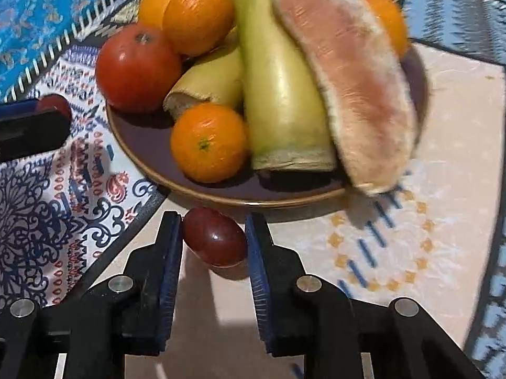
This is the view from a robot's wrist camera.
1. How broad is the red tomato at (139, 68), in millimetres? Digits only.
43
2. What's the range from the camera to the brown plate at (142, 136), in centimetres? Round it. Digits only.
17
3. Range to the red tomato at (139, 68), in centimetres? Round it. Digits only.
15
